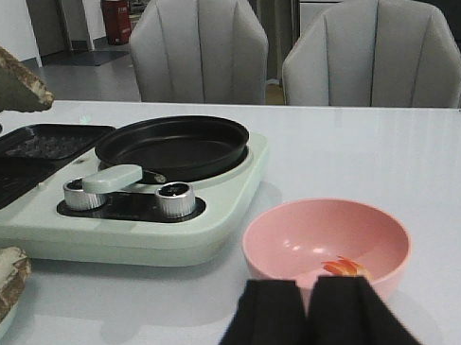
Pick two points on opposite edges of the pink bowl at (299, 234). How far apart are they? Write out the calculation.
True size ≈ 12.7 cm
Opposite edges: (244, 252), (410, 246)
Size in pixels = √((410 - 244)² + (252 - 246)²) = 166 px
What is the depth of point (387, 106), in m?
1.301
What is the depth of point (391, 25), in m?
1.269
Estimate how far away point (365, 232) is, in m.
0.414
